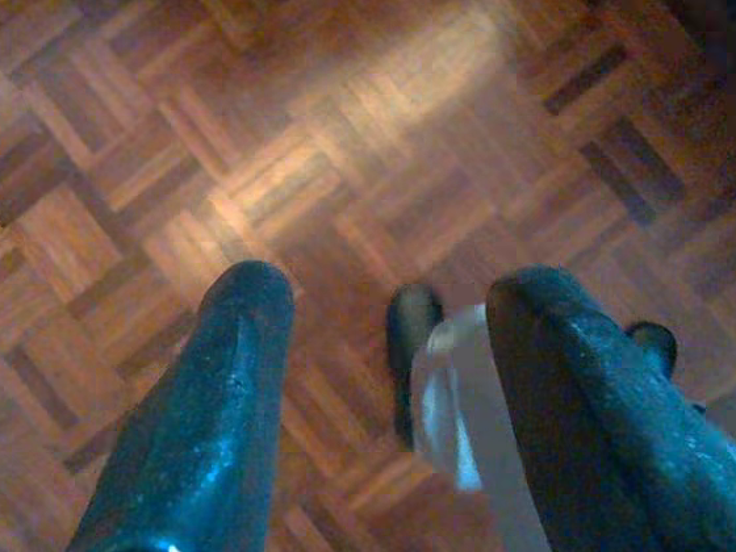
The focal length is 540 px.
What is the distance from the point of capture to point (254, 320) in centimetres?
7.7

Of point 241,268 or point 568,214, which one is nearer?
point 241,268

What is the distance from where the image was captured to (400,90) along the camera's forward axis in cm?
64.8

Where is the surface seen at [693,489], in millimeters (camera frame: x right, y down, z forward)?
(34, 22, 56)

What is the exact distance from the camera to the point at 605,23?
675 mm

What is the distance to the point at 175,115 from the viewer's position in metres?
0.629

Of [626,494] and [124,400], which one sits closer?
[626,494]

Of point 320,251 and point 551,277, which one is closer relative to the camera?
point 551,277

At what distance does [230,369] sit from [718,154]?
79.7cm

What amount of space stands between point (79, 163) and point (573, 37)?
2.088 feet

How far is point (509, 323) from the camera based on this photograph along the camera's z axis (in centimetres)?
9.7

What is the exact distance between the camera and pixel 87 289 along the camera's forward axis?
2.056 ft

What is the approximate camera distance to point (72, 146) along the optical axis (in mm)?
623

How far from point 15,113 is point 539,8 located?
26.16 inches

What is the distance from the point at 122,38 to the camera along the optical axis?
62.4 cm

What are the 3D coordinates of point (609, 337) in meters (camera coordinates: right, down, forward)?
(0.032, 0.008, 0.072)

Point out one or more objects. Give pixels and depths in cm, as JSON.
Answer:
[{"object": "floor", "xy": [191, 146], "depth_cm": 63.1}]

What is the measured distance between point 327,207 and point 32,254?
361 millimetres
